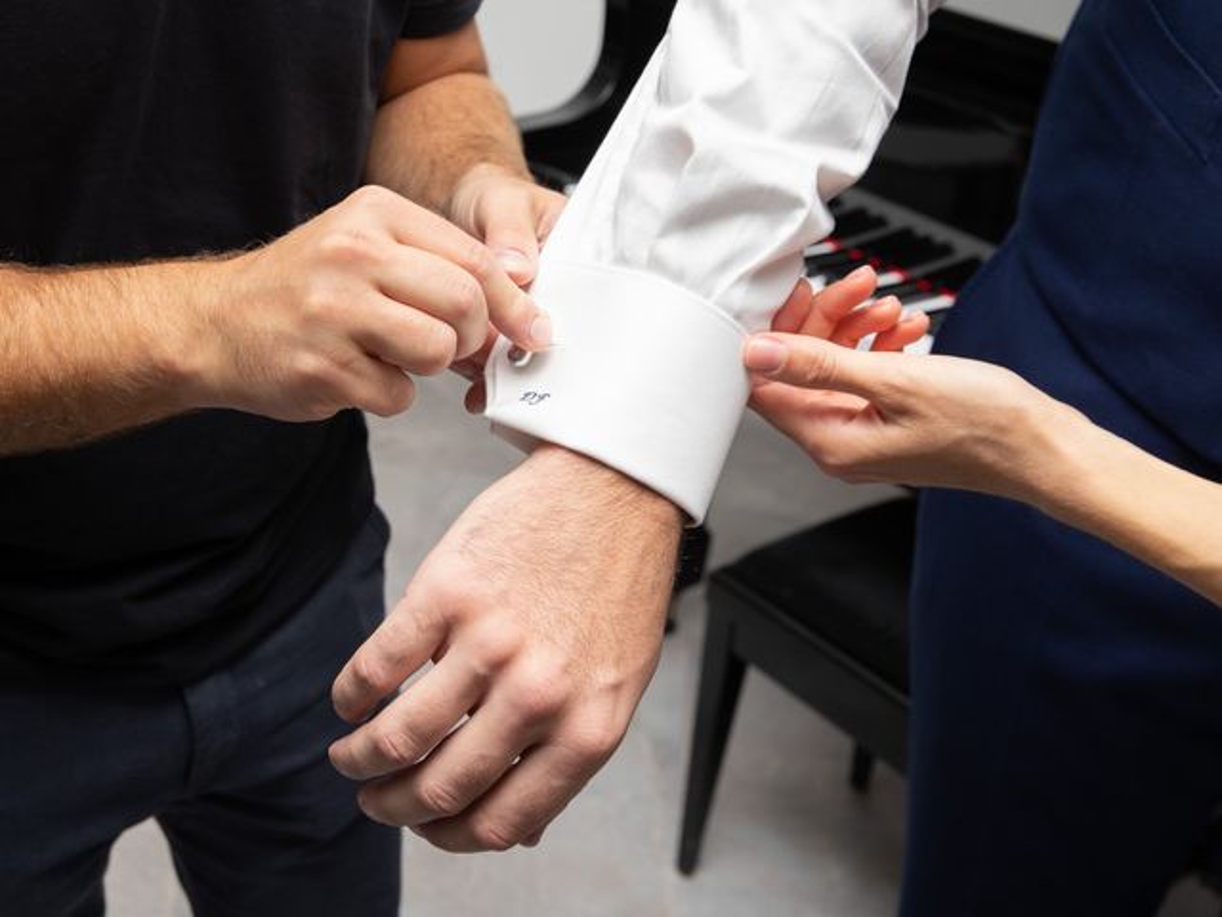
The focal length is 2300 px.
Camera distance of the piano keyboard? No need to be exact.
2.0 meters

